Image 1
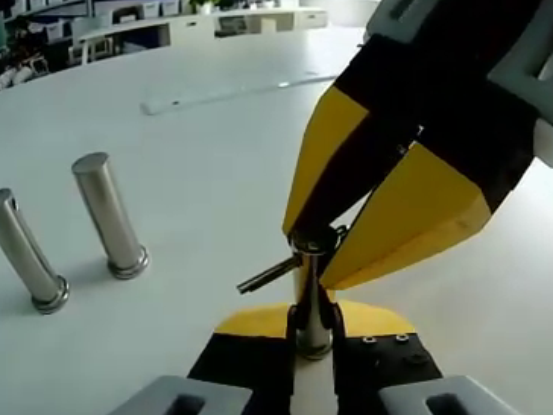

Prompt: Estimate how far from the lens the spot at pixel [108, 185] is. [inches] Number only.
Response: 5.3

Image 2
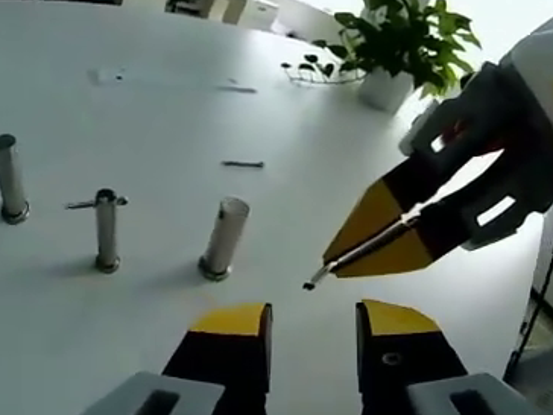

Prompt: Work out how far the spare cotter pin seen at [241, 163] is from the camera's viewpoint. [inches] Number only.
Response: 14.6

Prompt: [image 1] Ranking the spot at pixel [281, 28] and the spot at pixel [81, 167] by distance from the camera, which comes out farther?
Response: spot at pixel [281, 28]

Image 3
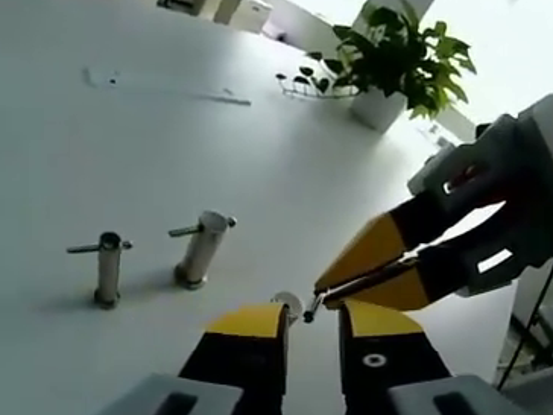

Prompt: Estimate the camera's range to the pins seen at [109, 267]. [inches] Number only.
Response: 6.5

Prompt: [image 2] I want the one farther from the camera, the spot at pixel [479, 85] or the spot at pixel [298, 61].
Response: spot at pixel [298, 61]

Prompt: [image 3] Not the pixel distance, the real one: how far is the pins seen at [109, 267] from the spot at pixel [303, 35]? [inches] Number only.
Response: 146.4

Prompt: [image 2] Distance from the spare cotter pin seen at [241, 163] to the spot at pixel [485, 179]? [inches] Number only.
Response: 10.9

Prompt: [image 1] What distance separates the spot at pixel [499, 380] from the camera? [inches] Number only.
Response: 3.9

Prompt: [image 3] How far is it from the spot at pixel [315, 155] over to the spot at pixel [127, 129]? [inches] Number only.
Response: 11.9

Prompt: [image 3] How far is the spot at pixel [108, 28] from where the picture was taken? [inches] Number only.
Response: 20.9

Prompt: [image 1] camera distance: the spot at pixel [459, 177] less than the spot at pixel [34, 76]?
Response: Yes

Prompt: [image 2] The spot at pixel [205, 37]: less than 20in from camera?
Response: No

